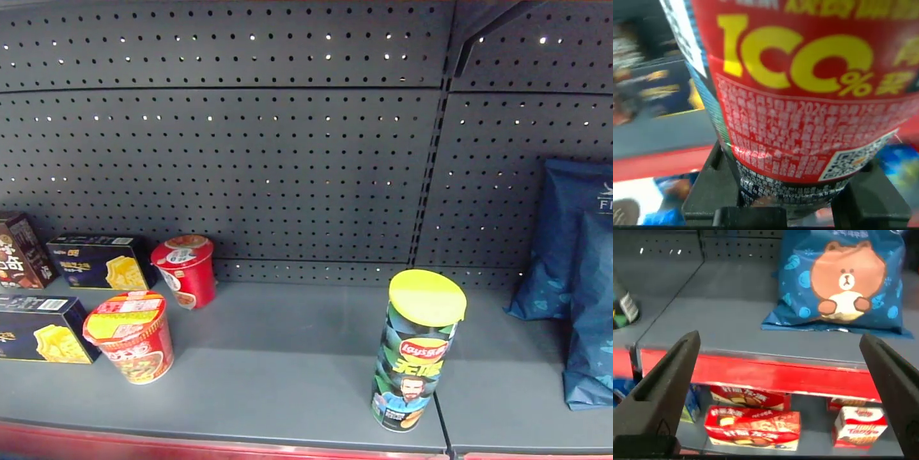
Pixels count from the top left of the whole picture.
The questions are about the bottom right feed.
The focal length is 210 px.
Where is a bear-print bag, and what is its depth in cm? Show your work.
Location: (838, 281)
Edge pixels: (778, 277), (902, 284)
Size in pixels = √((902 − 778)² + (284 − 277)²) = 124 px
Real size ≈ 15.5 cm
Depth = focal length × real size / size in pixels = 210 × 15.5 / 124 = 26.2 cm
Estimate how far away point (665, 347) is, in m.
0.285
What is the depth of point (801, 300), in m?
0.269
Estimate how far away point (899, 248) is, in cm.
23.7
